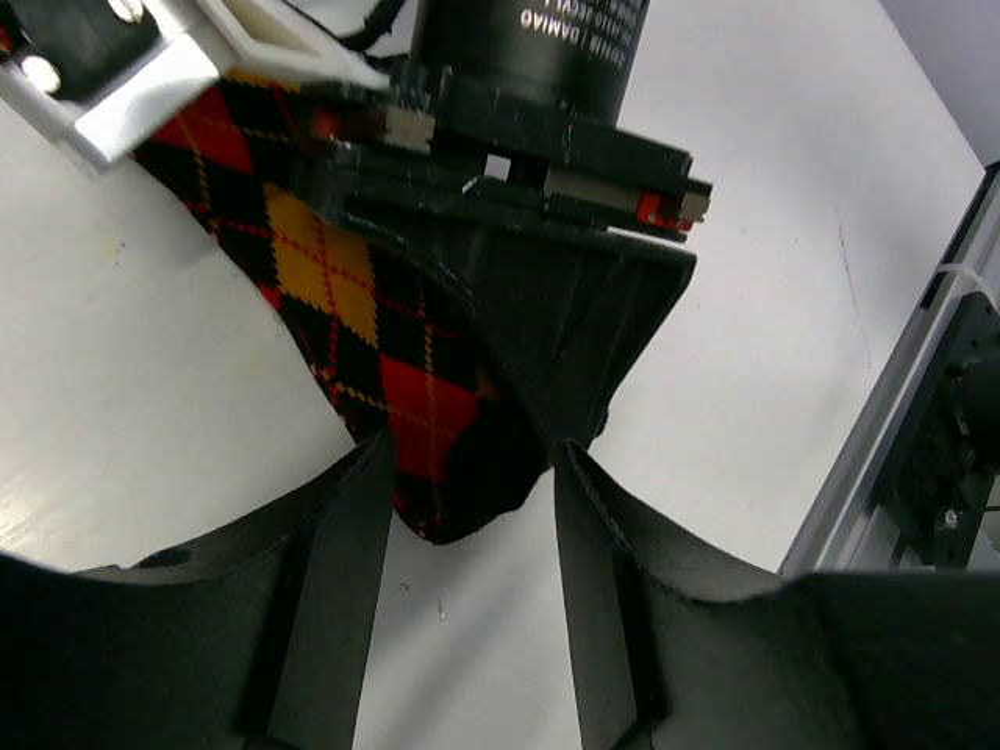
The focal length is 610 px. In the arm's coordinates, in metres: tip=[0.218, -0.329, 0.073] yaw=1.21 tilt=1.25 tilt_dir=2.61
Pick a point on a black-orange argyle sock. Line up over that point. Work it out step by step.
Black-orange argyle sock: pixel (363, 299)
Spot straight below the gripper: (391, 484)
Gap right in the picture ≈ -0.018 m
Gap up in the picture ≈ 0.057 m
Picture right, in the arm's axes = (cos(yaw), sin(yaw)) = (cos(1.21), sin(1.21)) = (0.353, 0.936)
Picture up, in the arm's axes = (-sin(yaw), cos(yaw)) = (-0.936, 0.353)
Move = gap right × picture right + gap up × picture up = -0.018 × (0.353, 0.936) + 0.057 × (-0.936, 0.353) = (-0.060, 0.003) m
Target = tip + move = (0.218, -0.329) + (-0.060, 0.003) = (0.158, -0.326) m
Length of the move = √((-0.060)² + 0.003²) = 0.060 m
Already lined up (within 0.02 m)? 0.060 ≥ 0.02, so no
